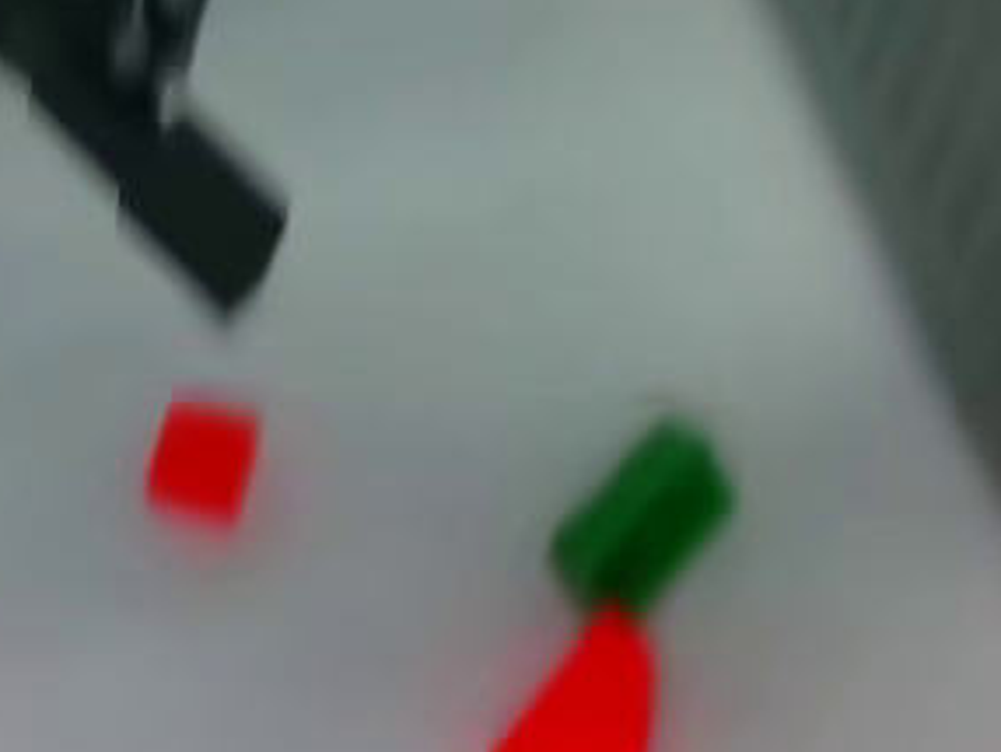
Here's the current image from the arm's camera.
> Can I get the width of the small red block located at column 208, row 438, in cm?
1.5 centimeters.
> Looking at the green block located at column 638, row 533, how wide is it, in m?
0.017 meters.
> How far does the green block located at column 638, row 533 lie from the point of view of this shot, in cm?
33.2 centimeters.
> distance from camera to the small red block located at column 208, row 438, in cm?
34.4 centimeters.
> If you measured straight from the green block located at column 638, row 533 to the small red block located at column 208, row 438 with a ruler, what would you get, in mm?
70 millimeters.
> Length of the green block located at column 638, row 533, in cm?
3.3 centimeters.
